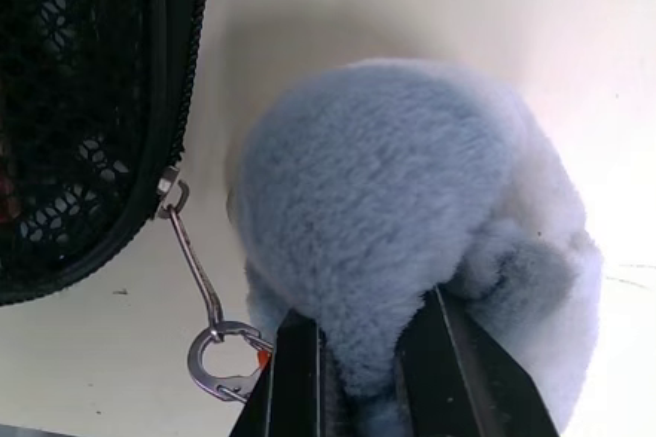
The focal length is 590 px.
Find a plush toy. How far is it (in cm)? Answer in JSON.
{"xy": [397, 196], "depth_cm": 7.7}
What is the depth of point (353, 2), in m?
0.129
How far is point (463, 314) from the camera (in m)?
0.073
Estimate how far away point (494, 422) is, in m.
0.063
